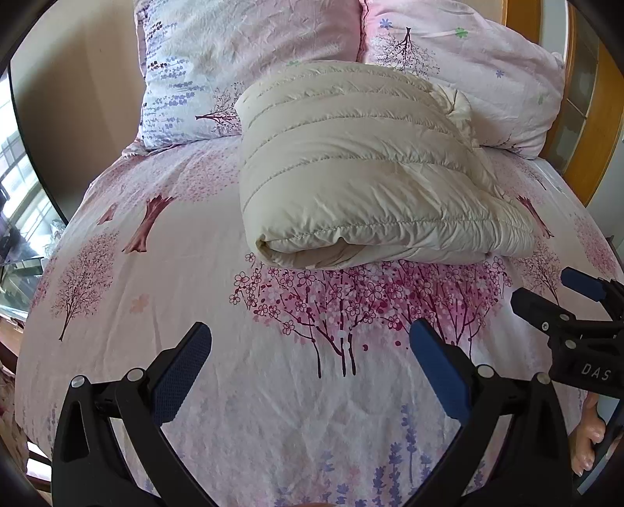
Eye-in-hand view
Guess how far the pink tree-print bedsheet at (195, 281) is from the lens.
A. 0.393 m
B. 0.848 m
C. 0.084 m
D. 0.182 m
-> D
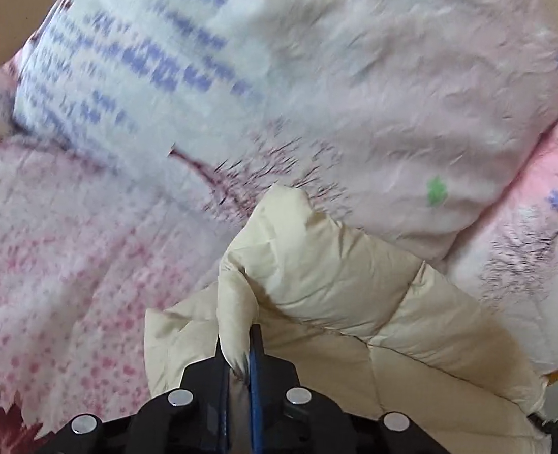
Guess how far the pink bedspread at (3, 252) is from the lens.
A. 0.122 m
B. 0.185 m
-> A
